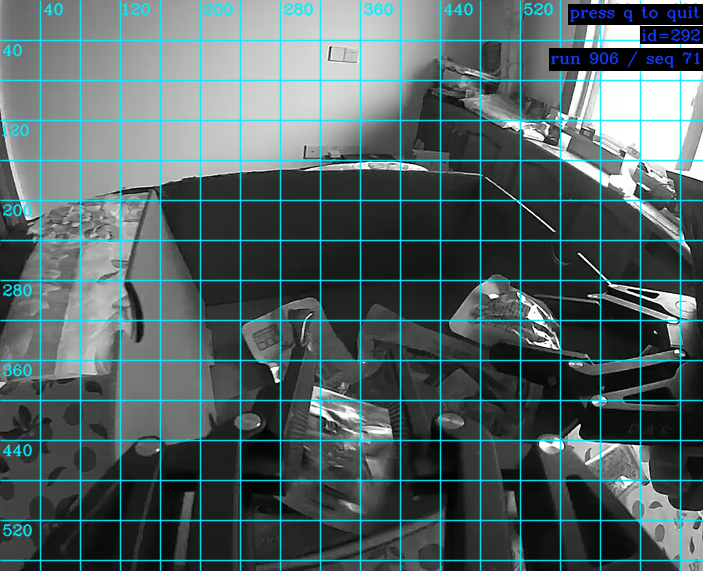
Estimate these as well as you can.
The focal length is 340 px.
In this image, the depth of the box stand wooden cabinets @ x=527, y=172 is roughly 1.36 m.
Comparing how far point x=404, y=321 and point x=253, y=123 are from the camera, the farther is point x=253, y=123.
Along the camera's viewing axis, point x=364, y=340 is 0.27 m out.
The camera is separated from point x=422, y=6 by 1.44 m.
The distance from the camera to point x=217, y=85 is 1.39 m.
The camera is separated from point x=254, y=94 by 1.51 m.
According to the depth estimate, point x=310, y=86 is 1.60 m from the camera.
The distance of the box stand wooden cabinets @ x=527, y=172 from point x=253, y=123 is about 1.44 m.
